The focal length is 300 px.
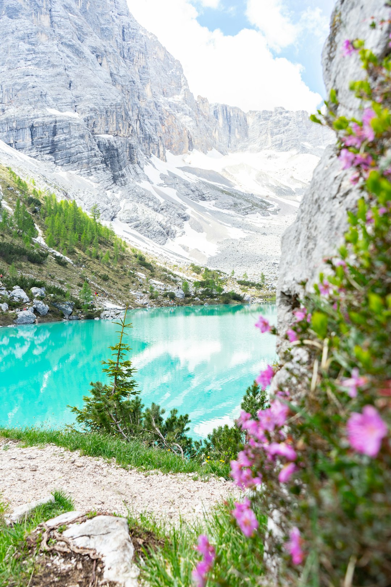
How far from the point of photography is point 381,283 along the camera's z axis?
1.01m

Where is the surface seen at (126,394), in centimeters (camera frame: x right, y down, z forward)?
(-196, 287, 862)

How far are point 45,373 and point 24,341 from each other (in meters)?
9.20

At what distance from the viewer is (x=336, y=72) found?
6.72 ft

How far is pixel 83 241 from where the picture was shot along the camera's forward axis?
230 feet

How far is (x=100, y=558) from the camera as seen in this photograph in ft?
7.89

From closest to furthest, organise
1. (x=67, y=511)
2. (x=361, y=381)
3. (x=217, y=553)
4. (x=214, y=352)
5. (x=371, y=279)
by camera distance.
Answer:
1. (x=361, y=381)
2. (x=371, y=279)
3. (x=217, y=553)
4. (x=67, y=511)
5. (x=214, y=352)

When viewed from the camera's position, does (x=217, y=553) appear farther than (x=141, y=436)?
No

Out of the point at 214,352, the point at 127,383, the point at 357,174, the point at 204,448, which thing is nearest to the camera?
the point at 357,174

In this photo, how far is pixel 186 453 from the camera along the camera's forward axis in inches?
295

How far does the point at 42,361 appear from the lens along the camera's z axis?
2286cm

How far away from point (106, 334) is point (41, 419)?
19.8 meters

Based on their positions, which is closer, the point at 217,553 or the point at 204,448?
the point at 217,553

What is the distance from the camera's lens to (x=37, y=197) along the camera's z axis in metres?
73.8

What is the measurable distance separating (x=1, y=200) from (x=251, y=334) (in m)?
56.6

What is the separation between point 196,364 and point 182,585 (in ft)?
69.7

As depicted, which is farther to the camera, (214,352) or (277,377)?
(214,352)

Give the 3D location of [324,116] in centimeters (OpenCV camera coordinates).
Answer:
(64, -88, 152)

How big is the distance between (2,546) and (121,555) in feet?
3.43

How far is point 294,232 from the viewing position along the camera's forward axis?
2598 mm

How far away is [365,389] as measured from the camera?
2.38 feet

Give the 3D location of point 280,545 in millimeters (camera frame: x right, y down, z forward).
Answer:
(321, 953, 1150)

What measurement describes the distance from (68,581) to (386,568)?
2590 mm
